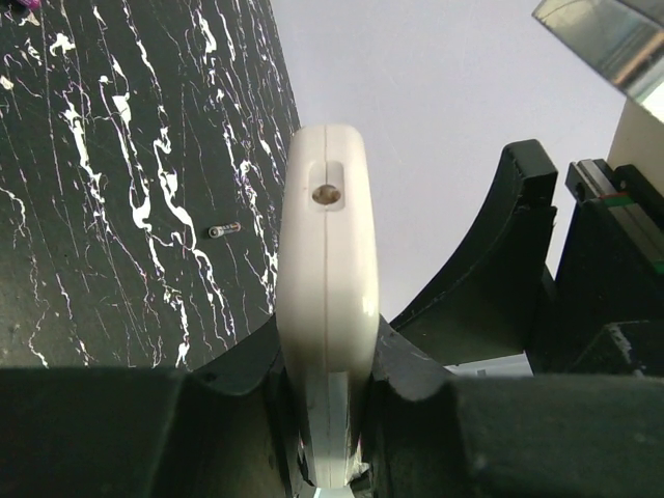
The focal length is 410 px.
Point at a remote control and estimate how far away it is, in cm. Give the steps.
Location: (327, 270)
Edge pixels: (276, 306), (379, 306)
Apparent size = 379 - 276 = 103 px
Physical size ≈ 1.6 cm
Depth = focal length × physical size / apparent size = 410 × 1.6 / 103 = 6.4 cm
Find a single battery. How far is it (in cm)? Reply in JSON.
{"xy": [223, 230], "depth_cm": 35.9}
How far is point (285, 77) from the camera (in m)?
0.650
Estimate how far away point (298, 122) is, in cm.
66.8
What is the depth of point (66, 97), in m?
0.235
